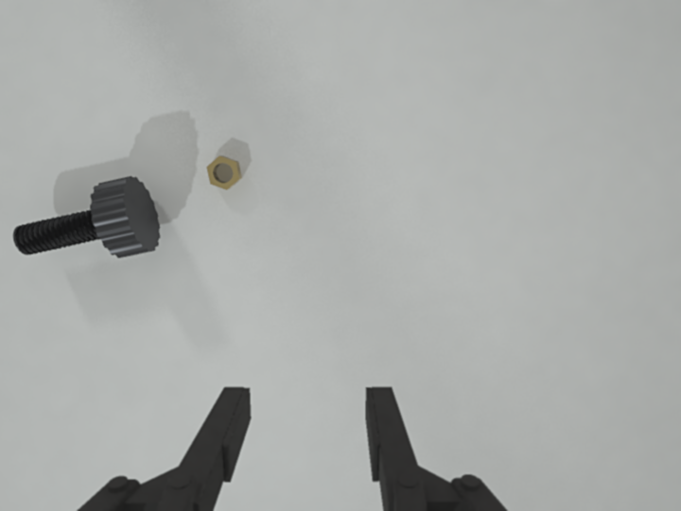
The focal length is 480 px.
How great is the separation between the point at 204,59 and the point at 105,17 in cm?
6.4

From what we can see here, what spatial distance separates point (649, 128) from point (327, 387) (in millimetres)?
282

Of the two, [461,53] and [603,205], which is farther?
[603,205]

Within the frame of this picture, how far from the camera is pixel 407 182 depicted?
0.32 meters

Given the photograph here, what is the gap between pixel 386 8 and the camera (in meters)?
0.30

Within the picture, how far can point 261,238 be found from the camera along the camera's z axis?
0.33 m

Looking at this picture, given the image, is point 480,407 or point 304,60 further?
point 480,407

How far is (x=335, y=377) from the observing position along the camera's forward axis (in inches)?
13.72

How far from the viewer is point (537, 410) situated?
358 millimetres

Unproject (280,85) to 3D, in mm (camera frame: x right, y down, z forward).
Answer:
(-38, -109, 306)

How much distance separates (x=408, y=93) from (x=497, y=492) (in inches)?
12.05

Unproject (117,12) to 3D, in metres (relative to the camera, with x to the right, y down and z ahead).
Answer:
(-0.137, -0.150, 0.295)

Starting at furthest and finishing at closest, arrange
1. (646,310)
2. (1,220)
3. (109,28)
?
(646,310)
(1,220)
(109,28)

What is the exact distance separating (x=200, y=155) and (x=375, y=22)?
0.14 meters

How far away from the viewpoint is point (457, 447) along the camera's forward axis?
36.3 cm

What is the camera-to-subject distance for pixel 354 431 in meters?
0.36

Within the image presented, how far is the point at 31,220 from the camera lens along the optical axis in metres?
0.32
